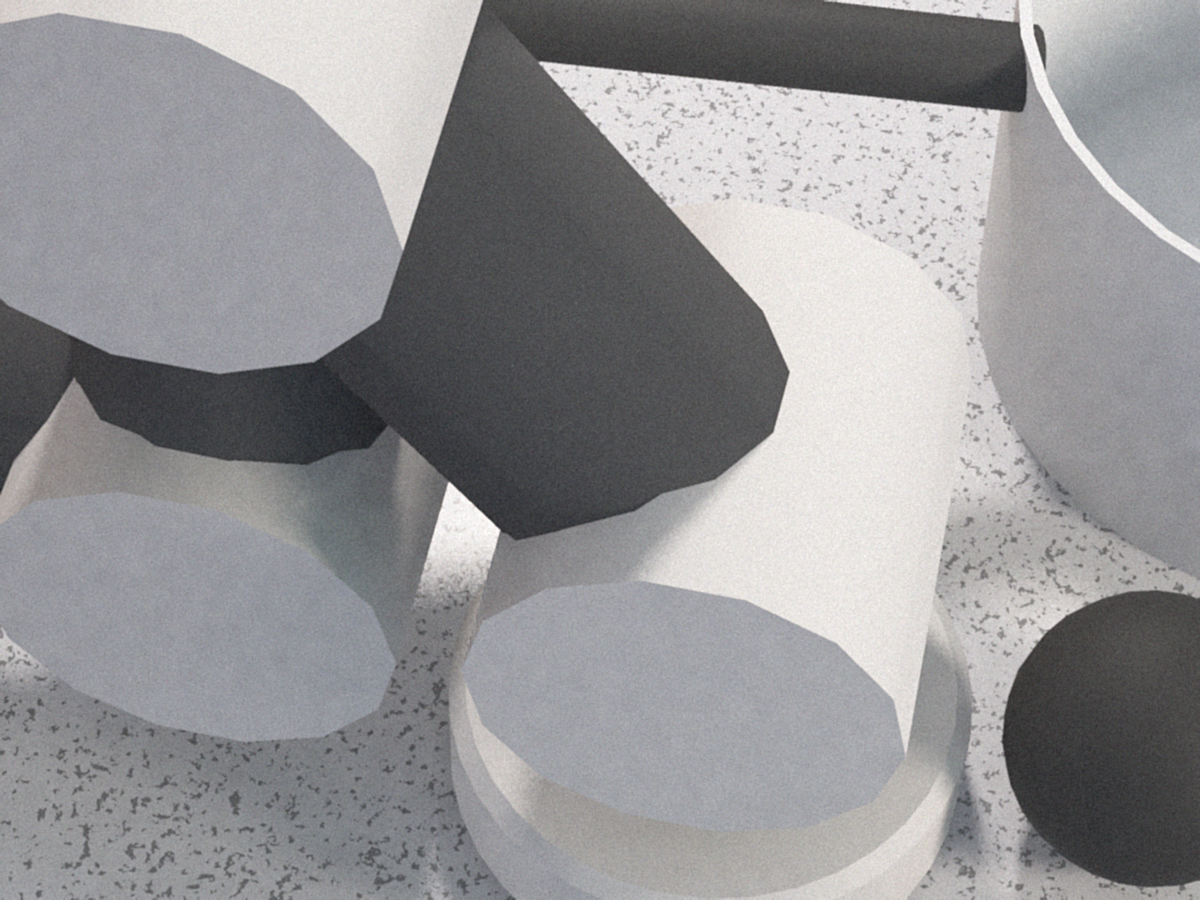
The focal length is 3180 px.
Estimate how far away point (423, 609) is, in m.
0.803
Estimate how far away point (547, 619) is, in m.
0.649
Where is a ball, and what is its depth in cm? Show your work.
Pixel: (1113, 738)
Opposite edges: (1101, 599), (1101, 877)
Span in pixels = 877 - 599 = 278 px
Real span: about 6.4 cm
Depth = focal length * real span / span in pixels = 3180 * 6.4 / 278 = 73.2 cm
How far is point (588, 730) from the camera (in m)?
0.681
